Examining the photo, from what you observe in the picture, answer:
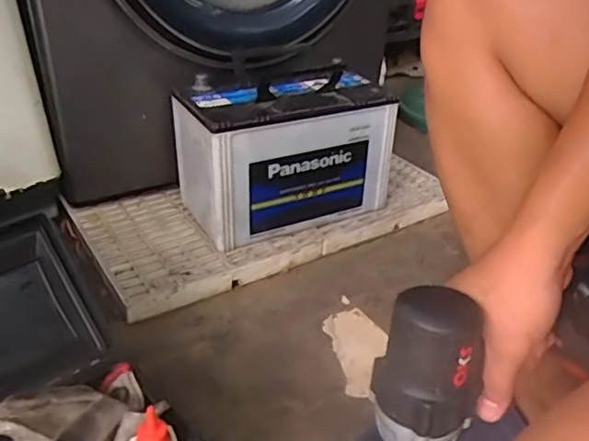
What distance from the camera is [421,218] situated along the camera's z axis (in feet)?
3.167

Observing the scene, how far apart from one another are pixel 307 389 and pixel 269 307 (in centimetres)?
16.0

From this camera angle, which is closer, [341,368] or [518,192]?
[518,192]

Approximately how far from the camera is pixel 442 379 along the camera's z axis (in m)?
0.348

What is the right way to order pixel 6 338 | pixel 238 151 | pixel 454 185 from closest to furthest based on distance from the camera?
pixel 454 185, pixel 6 338, pixel 238 151

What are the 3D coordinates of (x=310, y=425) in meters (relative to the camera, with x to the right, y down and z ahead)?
(0.018, 0.222, 0.617)

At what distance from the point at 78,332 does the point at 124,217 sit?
32.7 centimetres

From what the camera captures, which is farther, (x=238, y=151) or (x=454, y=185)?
(x=238, y=151)

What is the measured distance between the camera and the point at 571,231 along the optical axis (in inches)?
14.62

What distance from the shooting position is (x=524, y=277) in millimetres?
369

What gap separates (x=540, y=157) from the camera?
18.40 inches

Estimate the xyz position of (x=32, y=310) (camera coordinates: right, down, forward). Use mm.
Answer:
(-280, 96, 624)

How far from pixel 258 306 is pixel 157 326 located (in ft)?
0.446

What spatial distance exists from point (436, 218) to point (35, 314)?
637 mm

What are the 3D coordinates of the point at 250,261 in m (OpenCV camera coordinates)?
(-0.061, 0.058, 0.814)

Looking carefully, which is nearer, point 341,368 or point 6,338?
point 6,338

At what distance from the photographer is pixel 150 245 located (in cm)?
85.4

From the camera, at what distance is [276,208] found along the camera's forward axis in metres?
0.834

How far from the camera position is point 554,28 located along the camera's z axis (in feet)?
1.458

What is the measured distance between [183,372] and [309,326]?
171 mm

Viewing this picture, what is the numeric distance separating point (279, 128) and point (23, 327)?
38.6 centimetres

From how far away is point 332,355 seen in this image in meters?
0.702

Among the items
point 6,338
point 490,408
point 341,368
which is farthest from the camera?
point 341,368
